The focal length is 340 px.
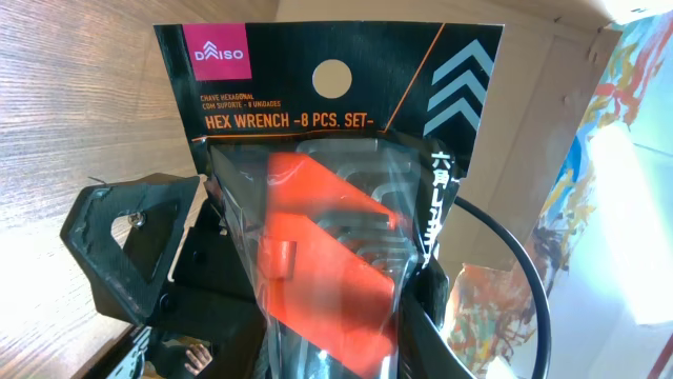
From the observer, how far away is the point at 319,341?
0.077 meters

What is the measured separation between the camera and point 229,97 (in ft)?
0.274

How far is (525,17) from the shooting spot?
702mm

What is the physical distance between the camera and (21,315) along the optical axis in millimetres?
309

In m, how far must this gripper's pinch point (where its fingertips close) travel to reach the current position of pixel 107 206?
0.070

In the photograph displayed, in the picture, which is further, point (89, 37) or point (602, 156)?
point (602, 156)

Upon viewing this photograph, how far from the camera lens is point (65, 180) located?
312 mm

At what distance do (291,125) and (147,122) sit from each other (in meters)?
0.398

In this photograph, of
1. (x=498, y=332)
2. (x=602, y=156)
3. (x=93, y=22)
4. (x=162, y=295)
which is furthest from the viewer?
(x=498, y=332)

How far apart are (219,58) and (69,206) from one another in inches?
13.52

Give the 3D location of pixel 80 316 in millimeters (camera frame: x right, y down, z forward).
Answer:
(-303, 149, 398)

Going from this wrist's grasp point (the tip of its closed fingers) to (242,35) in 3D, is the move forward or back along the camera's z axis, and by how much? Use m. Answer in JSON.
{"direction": "back", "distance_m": 0.019}

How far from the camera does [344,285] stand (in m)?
0.079

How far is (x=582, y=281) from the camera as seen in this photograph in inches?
60.91

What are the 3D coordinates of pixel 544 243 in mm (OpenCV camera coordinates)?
(966, 249, 1576)

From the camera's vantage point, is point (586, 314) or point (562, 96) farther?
point (586, 314)

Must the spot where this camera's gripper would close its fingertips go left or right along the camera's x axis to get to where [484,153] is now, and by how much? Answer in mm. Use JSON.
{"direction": "right", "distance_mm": 336}

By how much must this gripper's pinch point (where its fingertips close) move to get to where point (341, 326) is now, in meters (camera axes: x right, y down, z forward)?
(0.002, -0.002, -0.017)

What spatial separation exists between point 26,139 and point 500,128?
0.784 metres

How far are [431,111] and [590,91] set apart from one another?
32.83 inches

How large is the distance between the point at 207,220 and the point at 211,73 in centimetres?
11.0

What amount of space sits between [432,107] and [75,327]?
19.11 inches

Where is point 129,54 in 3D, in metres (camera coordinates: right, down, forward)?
(-0.212, -0.140, 0.347)

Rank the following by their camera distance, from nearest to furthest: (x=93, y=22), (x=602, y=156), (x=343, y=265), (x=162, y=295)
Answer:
(x=343, y=265) < (x=162, y=295) < (x=93, y=22) < (x=602, y=156)

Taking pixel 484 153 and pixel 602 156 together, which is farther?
pixel 602 156

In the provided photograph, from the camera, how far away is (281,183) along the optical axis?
8.5 cm

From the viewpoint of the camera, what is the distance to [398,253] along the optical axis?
0.276ft
